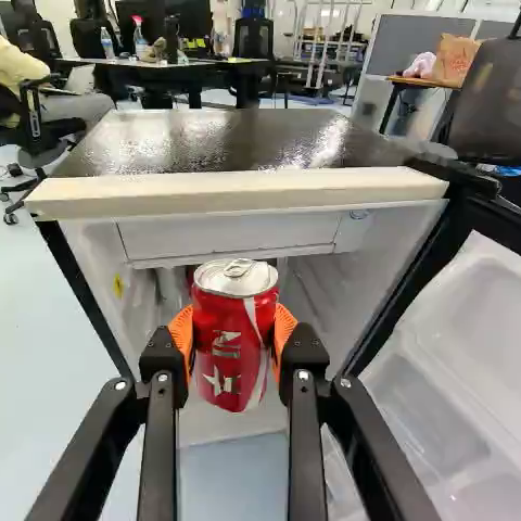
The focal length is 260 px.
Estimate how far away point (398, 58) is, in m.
2.541
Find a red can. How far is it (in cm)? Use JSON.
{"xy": [234, 292], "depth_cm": 15.1}
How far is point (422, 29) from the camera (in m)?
2.324
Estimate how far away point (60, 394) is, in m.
0.868
